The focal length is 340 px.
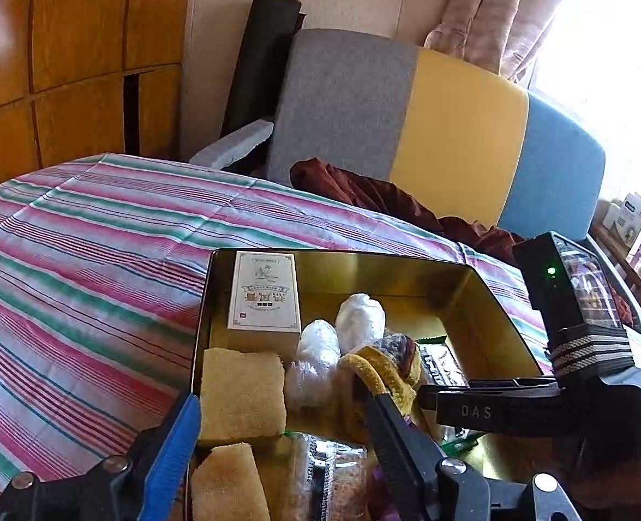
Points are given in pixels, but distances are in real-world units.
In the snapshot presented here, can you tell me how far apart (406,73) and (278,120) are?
1.385 ft

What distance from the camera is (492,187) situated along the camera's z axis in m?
0.930

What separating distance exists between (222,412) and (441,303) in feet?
0.907

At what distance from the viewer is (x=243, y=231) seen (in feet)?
1.348

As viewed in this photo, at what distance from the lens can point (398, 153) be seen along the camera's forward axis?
3.119ft

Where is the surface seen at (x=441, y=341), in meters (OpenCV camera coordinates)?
(0.115, 0.073, 0.295)

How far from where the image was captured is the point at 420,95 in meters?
0.885

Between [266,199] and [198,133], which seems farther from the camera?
[198,133]

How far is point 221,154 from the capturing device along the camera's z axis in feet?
2.258

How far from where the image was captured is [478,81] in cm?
84.3

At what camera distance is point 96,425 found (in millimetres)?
176

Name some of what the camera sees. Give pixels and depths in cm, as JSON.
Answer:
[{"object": "cream box", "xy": [263, 296], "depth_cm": 24.7}, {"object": "striped tablecloth", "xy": [55, 265], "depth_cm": 29.6}, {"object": "cracker packet", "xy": [323, 506], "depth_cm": 14.5}, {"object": "yellow sock", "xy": [385, 365], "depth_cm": 21.5}, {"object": "gold tin", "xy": [492, 304], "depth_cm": 30.8}]

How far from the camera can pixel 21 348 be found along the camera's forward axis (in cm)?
20.2

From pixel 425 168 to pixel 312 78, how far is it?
1.414 ft

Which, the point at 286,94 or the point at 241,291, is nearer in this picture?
the point at 241,291

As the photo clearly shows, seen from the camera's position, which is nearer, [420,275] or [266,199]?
[420,275]

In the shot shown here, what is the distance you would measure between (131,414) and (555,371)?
10.46 inches

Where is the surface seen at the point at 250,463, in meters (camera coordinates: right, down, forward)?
(-0.032, 0.096, 0.135)
